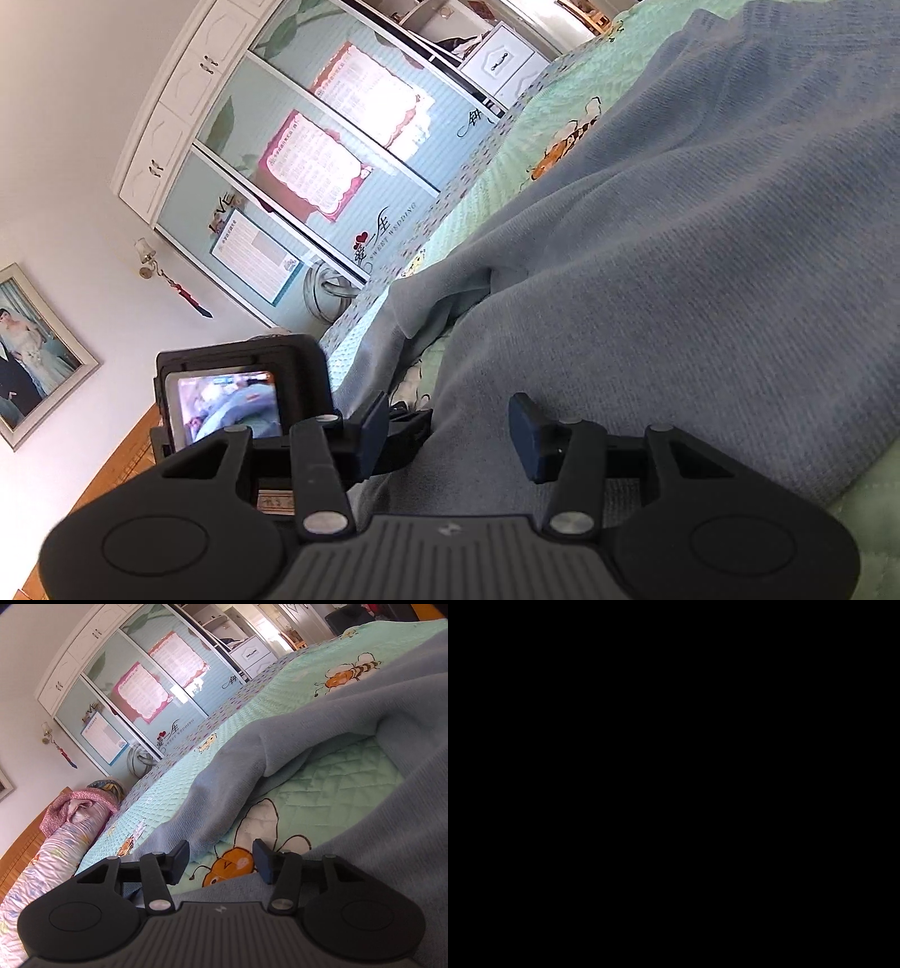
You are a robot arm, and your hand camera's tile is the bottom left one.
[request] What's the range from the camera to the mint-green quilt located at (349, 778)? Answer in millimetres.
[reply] 128 mm
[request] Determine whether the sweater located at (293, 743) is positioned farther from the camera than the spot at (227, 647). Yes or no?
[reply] no
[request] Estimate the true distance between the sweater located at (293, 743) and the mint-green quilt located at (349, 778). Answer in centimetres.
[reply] 4.8 cm
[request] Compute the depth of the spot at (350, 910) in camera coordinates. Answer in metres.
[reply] 0.049 m
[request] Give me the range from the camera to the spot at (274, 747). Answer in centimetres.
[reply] 15.1 cm
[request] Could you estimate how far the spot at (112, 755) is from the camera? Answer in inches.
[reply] 91.9 in
